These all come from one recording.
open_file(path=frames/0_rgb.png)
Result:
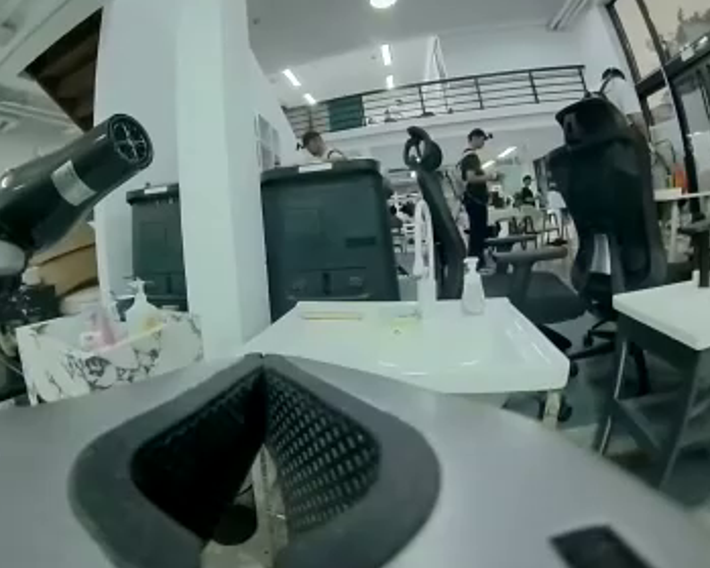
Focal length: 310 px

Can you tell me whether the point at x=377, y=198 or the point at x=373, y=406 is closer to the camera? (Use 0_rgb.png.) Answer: The point at x=373, y=406.
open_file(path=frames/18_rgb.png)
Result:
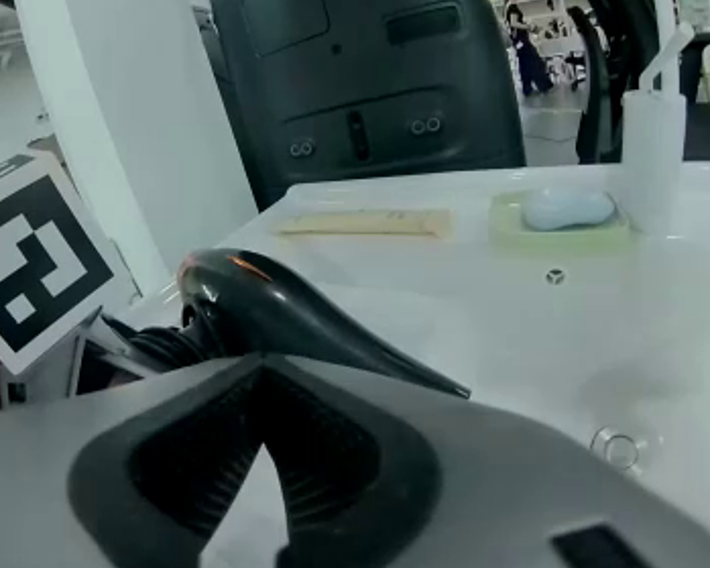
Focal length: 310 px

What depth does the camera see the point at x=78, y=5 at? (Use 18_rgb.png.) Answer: 19 cm.
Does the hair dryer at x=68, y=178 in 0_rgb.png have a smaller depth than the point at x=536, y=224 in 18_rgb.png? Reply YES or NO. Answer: YES.
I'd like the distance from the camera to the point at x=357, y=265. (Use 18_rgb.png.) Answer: 31 cm.
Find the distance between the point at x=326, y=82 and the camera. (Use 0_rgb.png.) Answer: 596 cm.
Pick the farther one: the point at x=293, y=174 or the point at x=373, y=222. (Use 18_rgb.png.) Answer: The point at x=293, y=174.
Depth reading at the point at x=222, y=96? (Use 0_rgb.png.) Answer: 83 cm.
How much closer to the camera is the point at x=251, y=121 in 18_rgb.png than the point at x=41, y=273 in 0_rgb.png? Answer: 61 cm.
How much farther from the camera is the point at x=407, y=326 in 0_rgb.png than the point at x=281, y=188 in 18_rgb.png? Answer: 38 cm.
